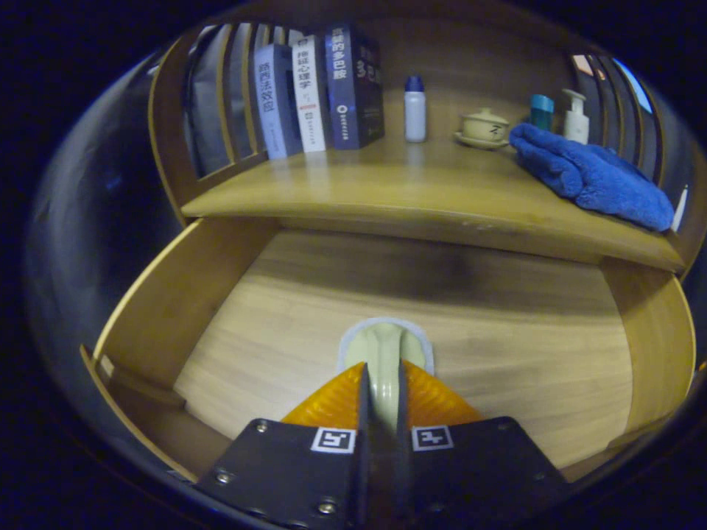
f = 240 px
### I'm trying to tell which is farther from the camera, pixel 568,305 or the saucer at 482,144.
The saucer at 482,144 lies farther out.

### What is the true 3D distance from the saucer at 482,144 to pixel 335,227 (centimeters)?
About 25.3 cm, straight-line.

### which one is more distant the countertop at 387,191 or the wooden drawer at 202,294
The wooden drawer is the more distant one.

